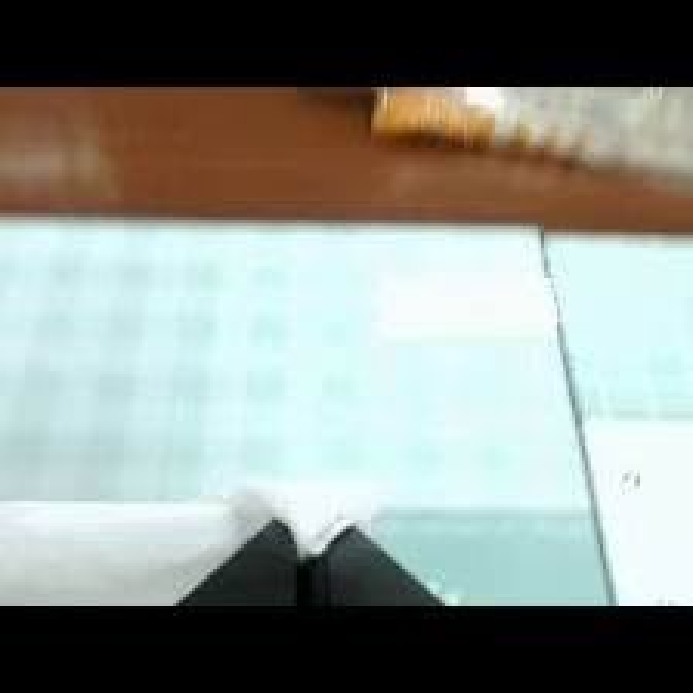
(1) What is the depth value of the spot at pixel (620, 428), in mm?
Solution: Approximately 746 mm.
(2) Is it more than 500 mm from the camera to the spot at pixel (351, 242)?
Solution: Yes.
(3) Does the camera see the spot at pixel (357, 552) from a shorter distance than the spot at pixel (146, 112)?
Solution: Yes.
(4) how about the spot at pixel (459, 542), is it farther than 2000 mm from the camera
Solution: No.
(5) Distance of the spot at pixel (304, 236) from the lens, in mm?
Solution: Approximately 869 mm.
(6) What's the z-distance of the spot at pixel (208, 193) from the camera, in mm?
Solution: Approximately 900 mm.
